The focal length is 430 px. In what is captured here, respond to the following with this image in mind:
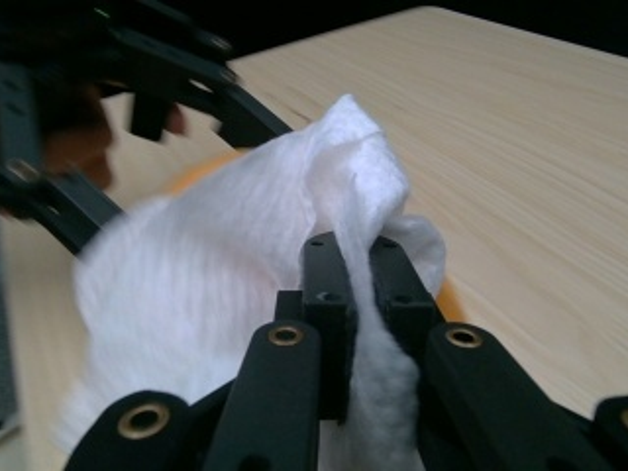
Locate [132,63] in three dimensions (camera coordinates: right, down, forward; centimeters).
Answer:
(-7.4, -7.0, 17.1)

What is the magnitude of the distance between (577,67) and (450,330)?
48.5 centimetres

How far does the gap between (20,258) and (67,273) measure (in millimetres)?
43

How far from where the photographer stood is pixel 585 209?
282mm

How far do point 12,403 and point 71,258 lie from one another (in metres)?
0.895

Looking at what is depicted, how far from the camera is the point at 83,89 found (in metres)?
0.177

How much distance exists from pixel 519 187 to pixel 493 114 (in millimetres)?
108

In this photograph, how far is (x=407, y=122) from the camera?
0.381m

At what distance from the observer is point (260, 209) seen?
0.121 meters

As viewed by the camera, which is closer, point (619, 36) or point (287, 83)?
point (287, 83)

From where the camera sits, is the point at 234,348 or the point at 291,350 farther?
the point at 234,348

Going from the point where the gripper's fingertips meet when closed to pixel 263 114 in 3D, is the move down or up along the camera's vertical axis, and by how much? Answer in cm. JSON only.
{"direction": "up", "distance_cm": 6.0}

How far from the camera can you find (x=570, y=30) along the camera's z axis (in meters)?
1.381

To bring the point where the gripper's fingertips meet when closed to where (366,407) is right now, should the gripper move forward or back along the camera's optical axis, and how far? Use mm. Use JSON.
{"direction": "back", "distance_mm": 39}

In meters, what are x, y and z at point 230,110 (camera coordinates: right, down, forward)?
(-0.036, -0.054, 0.183)

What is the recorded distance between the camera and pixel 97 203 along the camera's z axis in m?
0.112

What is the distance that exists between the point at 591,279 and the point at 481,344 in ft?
0.701

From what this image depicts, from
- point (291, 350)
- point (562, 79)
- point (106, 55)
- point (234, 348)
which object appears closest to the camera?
point (291, 350)

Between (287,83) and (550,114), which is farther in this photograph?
(287,83)

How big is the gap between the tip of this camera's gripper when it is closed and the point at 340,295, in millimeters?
37

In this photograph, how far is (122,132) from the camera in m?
0.402

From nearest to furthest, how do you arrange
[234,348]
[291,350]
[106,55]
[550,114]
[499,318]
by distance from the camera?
[291,350]
[234,348]
[106,55]
[499,318]
[550,114]

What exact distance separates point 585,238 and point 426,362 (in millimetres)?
243

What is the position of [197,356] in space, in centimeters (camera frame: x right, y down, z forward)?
(-3.1, 3.2, 11.4)

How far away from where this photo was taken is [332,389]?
0.076 meters

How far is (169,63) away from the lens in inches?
6.77

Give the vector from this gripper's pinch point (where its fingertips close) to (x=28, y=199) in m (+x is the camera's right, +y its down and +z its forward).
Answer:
(-0.088, -0.019, 0.007)
